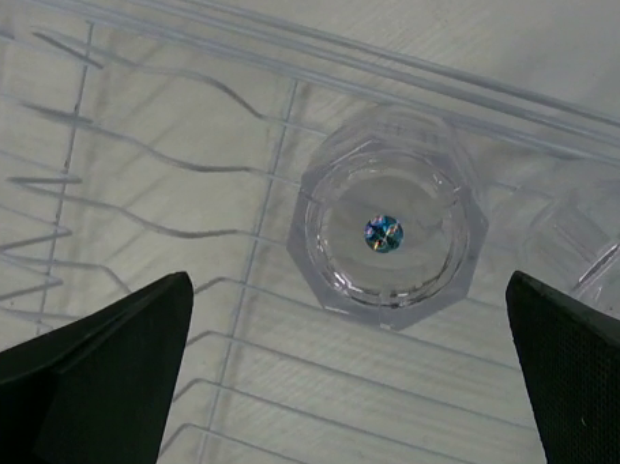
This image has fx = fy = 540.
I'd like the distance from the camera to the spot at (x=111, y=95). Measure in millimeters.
299 mm.
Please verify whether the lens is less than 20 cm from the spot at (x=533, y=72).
No.
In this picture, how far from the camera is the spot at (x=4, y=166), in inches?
12.7 in.
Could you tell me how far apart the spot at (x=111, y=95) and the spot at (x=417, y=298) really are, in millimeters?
212 mm.
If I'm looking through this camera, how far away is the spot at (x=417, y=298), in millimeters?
179 mm.
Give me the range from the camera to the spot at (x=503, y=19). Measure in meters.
0.252 m.
